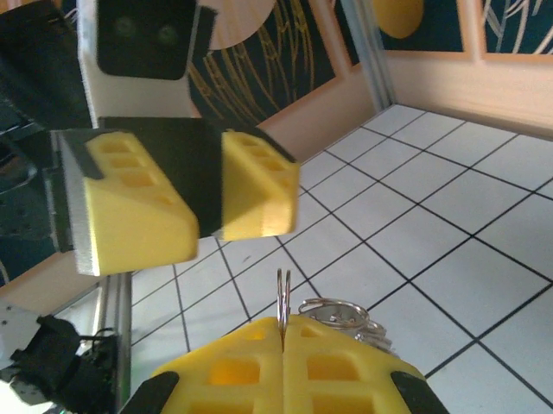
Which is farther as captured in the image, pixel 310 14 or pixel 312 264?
pixel 310 14

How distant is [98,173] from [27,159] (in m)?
0.15

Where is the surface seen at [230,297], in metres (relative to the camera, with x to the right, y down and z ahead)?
(-0.073, 0.139, 0.541)

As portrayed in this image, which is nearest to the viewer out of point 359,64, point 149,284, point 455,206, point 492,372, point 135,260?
point 135,260

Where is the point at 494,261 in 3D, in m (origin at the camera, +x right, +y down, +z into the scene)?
(0.251, 0.059, 0.389)

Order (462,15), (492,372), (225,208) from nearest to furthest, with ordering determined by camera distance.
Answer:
1. (225,208)
2. (492,372)
3. (462,15)

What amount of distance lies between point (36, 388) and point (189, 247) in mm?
452

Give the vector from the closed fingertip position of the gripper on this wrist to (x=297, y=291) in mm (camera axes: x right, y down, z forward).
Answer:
(28, 82, 393)

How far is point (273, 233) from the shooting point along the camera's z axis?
0.15m

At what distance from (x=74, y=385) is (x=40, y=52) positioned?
44.4 cm

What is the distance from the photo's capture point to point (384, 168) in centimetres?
61.5

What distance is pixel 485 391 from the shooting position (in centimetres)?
30.1

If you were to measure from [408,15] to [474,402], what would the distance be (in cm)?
62.8

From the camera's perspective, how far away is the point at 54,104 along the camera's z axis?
7.78 inches

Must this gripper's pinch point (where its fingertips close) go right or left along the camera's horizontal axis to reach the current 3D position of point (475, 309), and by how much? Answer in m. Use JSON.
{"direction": "right", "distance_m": 0.209}

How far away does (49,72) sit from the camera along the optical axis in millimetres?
192

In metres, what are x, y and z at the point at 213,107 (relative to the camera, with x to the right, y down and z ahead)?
(-0.129, -0.214, 0.706)

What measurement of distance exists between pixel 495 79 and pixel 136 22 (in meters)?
0.58

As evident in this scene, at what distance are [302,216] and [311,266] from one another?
0.414 ft

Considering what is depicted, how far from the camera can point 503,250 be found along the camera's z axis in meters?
0.39

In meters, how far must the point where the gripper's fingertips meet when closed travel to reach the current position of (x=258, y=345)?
0.02

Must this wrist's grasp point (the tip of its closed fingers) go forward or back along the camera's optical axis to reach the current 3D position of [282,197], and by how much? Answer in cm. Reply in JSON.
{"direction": "forward", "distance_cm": 4.3}

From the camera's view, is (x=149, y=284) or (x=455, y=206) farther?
(x=149, y=284)

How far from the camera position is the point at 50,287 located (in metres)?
0.73

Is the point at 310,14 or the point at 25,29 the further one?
the point at 310,14

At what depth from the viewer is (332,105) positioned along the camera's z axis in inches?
31.29

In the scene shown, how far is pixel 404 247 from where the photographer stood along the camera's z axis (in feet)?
1.51
